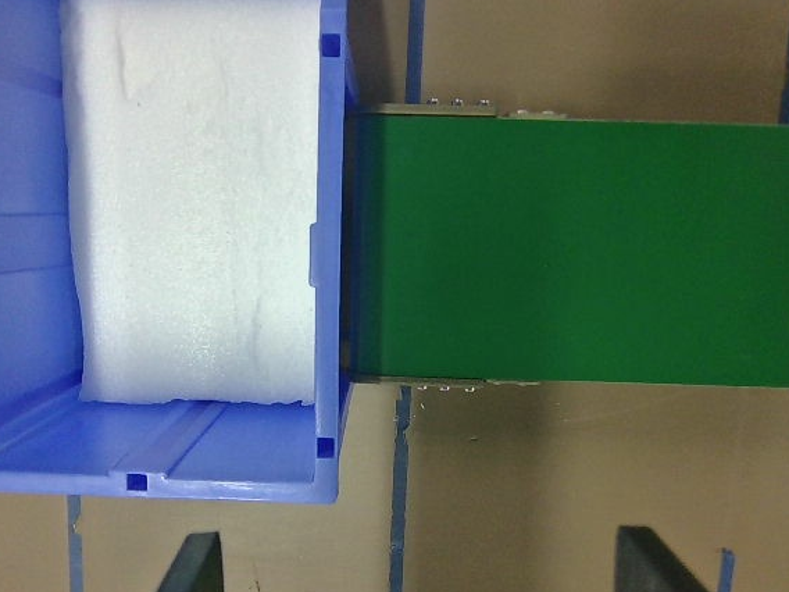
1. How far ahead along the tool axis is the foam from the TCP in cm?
Around 25.3 cm
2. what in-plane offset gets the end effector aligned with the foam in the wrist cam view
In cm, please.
Left by 11.8 cm, up by 16.9 cm
